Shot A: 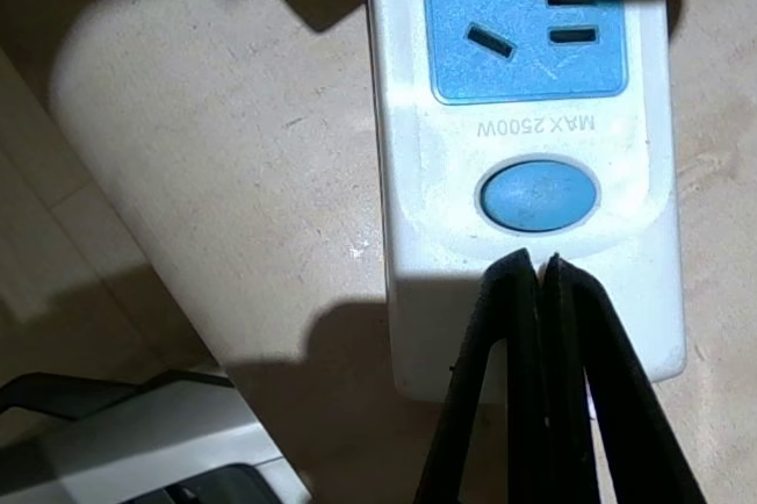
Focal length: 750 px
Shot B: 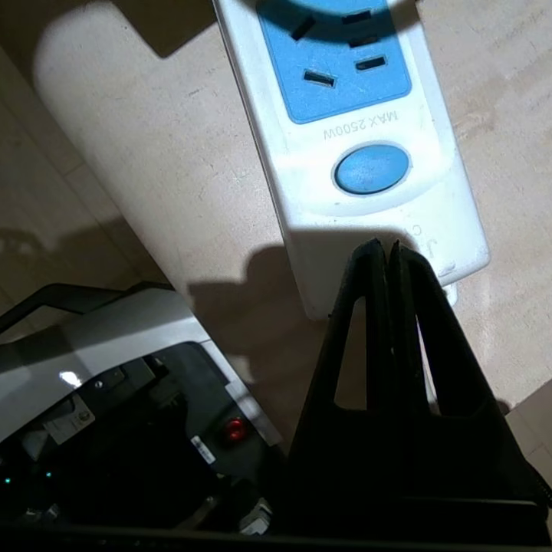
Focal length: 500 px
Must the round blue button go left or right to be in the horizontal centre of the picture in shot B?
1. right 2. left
2.
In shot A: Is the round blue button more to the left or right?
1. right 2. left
1.
